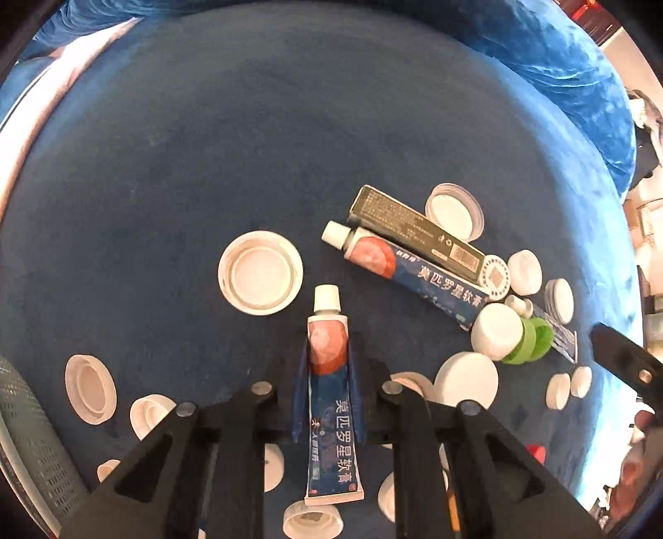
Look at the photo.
Input: Range to point (315, 198) in mm?
Output: 140 mm
Input: Is it the large white lid at (260, 272) or the blue cushion at (207, 145) that's farther from the camera?
Output: The blue cushion
Input: Looking at this photo, would you say the blue ointment tube at (332, 398) is nearer to the camera than the dark box at (414, 232)?
Output: Yes
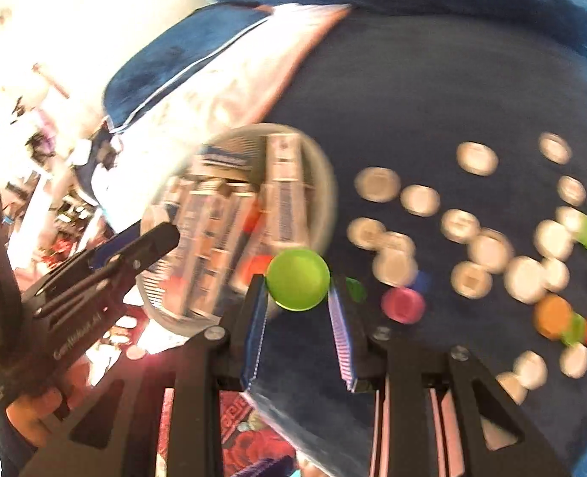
Input: Range to point (441, 318) in mm?
Output: 200 mm
Input: Is it point (329, 23) or the green cap at (297, 279) that's farther from the camera?
Output: Point (329, 23)
Input: Looking at this photo, would you say point (108, 265) is nearer to the camera than point (313, 17)?
Output: Yes
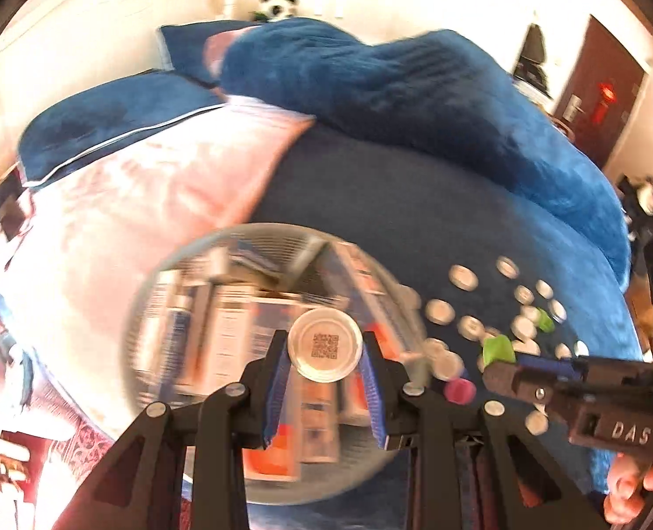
Input: Range to the pink pillow at (217, 50) in mm?
Output: 573 mm
Input: Is it the QR code at (325, 345) or point (240, 357) that's farther from the camera?
Output: Point (240, 357)
Input: Looking at this photo, would you say the bed at (373, 207) is nearer to the camera than point (509, 113)?
Output: Yes
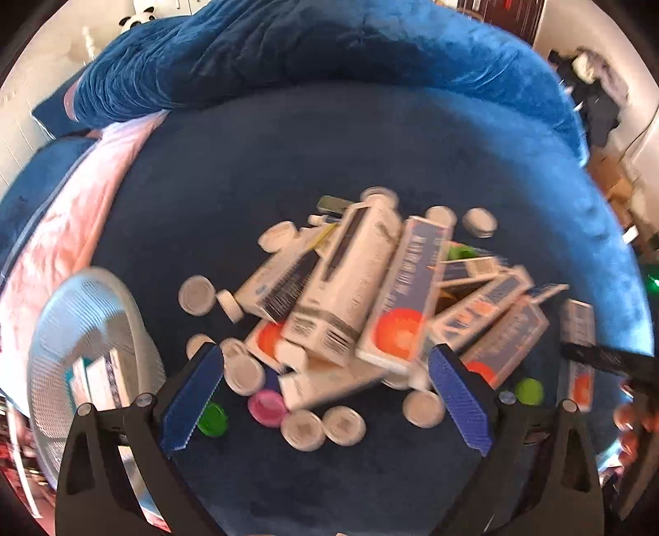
Input: Range to the blue blanket at (247, 164) in mm?
Output: 332 mm
Input: Is it point (272, 109) or point (314, 313) that's farther from the camera?
Output: Point (272, 109)
Input: Looking at this photo, would you say point (256, 190) is nearer to the camera than point (506, 301)?
Output: No
